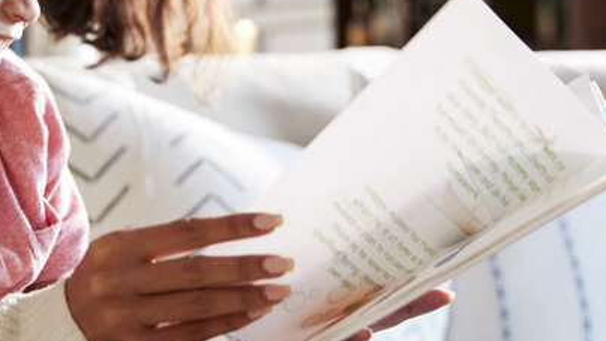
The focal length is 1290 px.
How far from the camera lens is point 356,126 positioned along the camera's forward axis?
813 mm

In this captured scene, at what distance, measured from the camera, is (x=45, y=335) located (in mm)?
736

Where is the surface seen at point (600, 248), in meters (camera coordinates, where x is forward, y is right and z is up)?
(1.74, 0.39, -0.10)

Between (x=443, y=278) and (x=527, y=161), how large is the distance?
0.11 meters

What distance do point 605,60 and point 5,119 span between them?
4.61 ft

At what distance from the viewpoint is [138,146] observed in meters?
1.47

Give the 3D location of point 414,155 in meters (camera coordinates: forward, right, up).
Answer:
(0.79, 0.07, 0.01)

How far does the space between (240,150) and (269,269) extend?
88 cm

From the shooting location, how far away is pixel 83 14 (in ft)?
4.88

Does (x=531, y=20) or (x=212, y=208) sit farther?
(x=531, y=20)

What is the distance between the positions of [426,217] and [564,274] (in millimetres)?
951

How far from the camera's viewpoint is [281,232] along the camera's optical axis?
2.64 ft

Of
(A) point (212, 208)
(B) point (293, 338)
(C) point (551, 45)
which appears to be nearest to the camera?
(B) point (293, 338)

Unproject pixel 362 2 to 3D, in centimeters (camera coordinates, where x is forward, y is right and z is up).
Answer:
(503, 23, 65)

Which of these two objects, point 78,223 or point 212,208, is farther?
point 212,208

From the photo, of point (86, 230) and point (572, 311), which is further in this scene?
point (572, 311)

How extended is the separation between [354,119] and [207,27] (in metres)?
0.80

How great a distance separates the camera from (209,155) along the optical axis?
4.94 feet

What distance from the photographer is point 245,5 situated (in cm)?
582

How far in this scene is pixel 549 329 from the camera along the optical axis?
5.50 feet

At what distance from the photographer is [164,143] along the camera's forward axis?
1488 mm

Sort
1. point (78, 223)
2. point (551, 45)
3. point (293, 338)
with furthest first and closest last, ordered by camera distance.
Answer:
1. point (551, 45)
2. point (78, 223)
3. point (293, 338)

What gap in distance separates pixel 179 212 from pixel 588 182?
83cm
